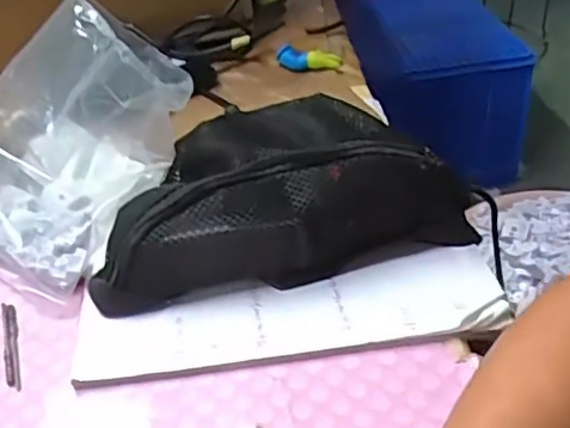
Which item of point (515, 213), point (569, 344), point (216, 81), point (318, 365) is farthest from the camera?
point (515, 213)

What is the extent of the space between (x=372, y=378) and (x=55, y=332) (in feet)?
0.75

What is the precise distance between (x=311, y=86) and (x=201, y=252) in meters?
0.38

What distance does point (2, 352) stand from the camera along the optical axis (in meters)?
0.50

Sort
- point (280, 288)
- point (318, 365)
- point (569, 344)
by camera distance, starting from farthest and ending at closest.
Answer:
point (280, 288) → point (318, 365) → point (569, 344)

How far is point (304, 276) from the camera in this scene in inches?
20.16

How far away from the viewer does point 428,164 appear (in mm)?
499

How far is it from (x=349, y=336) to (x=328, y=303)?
36mm

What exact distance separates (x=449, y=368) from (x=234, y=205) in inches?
7.08

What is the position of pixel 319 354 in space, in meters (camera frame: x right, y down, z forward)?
(0.023, 0.092, 0.464)

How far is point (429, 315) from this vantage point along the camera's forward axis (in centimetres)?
48.0

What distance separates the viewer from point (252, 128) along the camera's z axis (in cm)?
58.5

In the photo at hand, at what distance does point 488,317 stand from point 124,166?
0.34m

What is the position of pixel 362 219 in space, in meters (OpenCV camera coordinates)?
(0.056, 0.004, 0.507)

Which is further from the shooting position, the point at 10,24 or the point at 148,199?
the point at 10,24

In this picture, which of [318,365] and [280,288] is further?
[280,288]

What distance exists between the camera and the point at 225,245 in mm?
497

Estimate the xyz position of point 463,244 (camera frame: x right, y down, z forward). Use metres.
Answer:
(0.137, 0.023, 0.544)

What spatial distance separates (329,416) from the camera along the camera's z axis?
0.43m

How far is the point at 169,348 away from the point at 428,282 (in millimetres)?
189

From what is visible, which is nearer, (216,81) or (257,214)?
(257,214)

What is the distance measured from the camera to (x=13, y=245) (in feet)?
1.82

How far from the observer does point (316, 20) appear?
3.386ft
